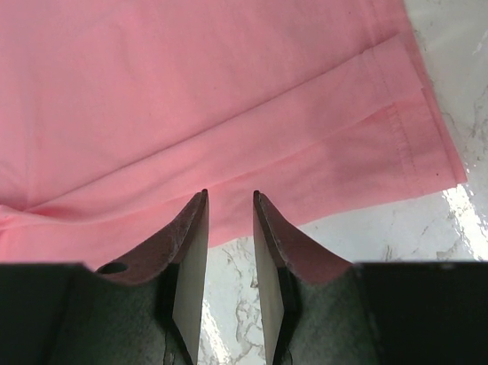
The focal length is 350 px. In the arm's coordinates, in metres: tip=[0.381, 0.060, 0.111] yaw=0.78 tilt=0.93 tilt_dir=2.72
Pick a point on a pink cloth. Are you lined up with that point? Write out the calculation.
Pink cloth: at (134, 74)
Going straight down, the gripper lands at: (292, 180)
Error right in the picture ≈ -0.132 m
Error up in the picture ≈ 0.083 m
Picture right, in the arm's axes = (cos(yaw), sin(yaw)) = (cos(0.78), sin(0.78)) = (0.711, 0.703)
Picture up, in the arm's axes = (-sin(yaw), cos(yaw)) = (-0.703, 0.711)
Move = error right × picture right + error up × picture up = -0.132 × (0.711, 0.703) + 0.083 × (-0.703, 0.711) = (-0.152, -0.034) m
New position = tip + move = (0.381, 0.060) + (-0.152, -0.034) = (0.229, 0.026) m
Length of the move = √((-0.152)² + (-0.034)²) = 0.156 m
Lined up (within 0.02 m)? 0.156 ≥ 0.02, so no
